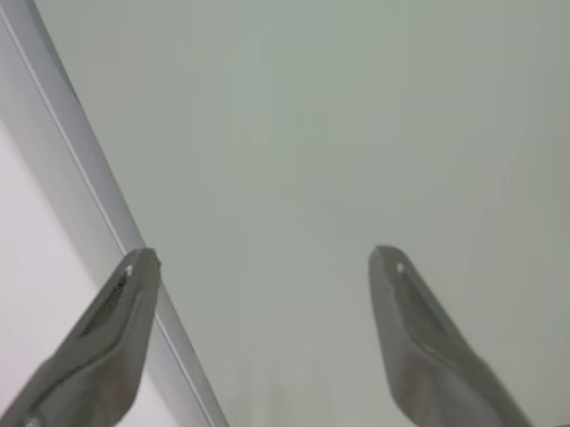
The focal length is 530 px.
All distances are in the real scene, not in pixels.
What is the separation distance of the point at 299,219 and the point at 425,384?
242mm

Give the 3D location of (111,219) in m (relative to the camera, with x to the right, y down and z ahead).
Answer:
(-0.105, 0.004, 0.315)

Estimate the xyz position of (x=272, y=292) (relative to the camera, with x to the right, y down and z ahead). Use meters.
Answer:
(-0.009, 0.053, 0.350)

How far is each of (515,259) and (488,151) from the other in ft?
0.294

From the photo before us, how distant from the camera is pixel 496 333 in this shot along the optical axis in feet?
1.291

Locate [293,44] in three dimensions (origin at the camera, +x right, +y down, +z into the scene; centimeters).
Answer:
(0.4, -8.3, 26.2)

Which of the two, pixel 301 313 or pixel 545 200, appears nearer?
pixel 545 200

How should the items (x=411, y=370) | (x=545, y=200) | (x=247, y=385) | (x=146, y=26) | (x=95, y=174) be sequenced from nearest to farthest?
(x=411, y=370) → (x=146, y=26) → (x=95, y=174) → (x=545, y=200) → (x=247, y=385)

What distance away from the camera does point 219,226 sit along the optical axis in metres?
0.317

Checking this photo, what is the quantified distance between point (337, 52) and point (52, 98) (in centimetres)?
14.9

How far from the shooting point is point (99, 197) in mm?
306

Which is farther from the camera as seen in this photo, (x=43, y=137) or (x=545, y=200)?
(x=545, y=200)

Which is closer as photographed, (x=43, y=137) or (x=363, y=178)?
(x=43, y=137)

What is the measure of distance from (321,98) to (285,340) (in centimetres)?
18.1

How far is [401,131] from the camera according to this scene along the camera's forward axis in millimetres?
294

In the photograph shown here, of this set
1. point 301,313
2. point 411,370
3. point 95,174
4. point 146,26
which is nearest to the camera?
point 411,370

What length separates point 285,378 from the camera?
0.399m

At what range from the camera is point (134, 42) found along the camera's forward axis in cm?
25.3

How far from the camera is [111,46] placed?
0.253 m

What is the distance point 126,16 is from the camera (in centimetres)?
24.6

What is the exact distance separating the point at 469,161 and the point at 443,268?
0.079 metres

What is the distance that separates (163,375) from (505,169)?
271mm

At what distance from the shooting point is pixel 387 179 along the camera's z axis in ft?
1.017
